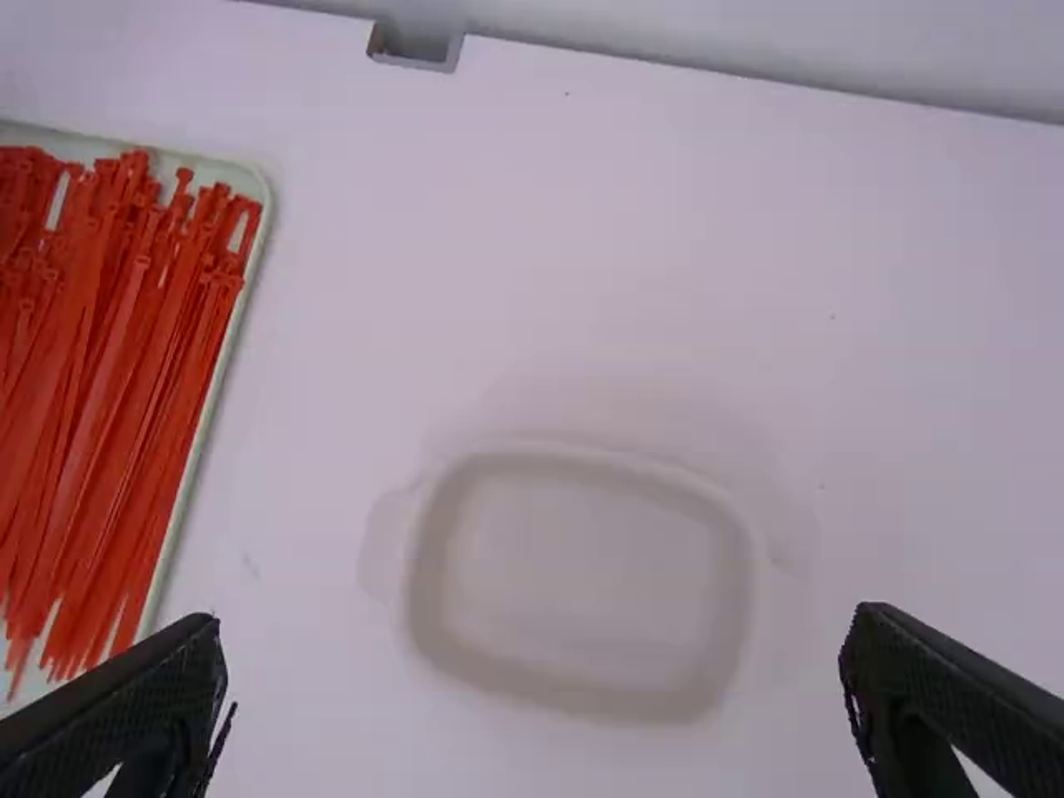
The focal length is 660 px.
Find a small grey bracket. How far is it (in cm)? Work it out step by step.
Pixel: (401, 49)
Edge pixels: (370, 40), (459, 54)
Apparent span = √((459 - 370)² + (54 - 40)²) = 90 px
True span ≈ 6.5 cm
Depth = focal length · true span / apparent span = 660 · 6.5 / 90 = 47.7 cm
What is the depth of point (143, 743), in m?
0.078
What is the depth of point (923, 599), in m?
0.373
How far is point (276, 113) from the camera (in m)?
0.447
